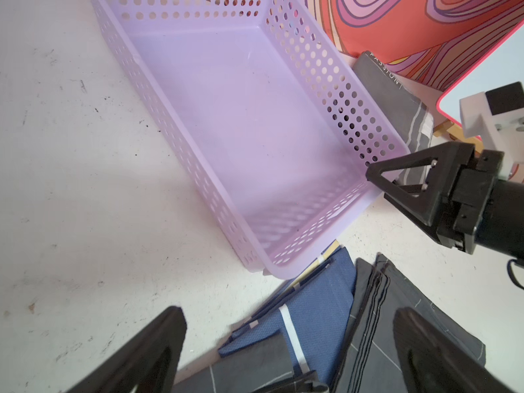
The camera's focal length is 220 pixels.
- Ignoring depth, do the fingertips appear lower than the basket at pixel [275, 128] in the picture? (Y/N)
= Y.
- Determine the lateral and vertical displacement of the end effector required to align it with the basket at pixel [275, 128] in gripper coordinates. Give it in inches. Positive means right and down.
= -0.7, -0.9
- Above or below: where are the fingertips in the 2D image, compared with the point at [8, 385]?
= Above.
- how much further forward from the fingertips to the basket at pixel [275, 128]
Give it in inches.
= 10.4
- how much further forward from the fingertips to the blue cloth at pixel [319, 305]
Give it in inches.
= 4.3
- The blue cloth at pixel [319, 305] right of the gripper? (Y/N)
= Y.
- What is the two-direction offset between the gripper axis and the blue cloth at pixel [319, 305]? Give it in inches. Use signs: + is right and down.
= 1.4, 5.1
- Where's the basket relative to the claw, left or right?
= left
